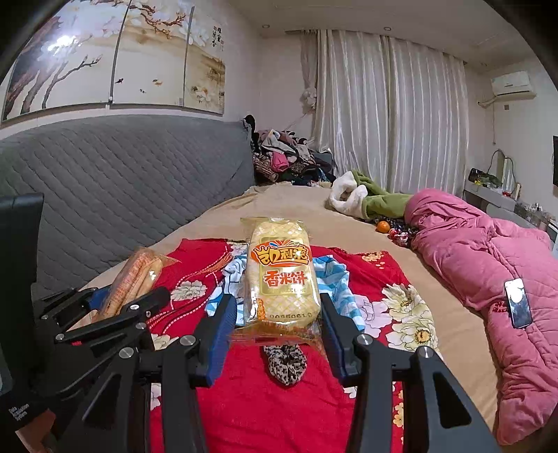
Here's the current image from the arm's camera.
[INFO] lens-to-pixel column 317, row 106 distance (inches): 89.6
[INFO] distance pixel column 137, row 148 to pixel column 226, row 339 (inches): 38.6
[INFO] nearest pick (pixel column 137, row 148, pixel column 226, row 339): pixel column 226, row 339
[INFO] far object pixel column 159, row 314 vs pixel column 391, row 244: pixel column 391, row 244
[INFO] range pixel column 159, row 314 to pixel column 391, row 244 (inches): 34.5
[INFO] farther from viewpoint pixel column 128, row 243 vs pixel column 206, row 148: pixel column 206, row 148
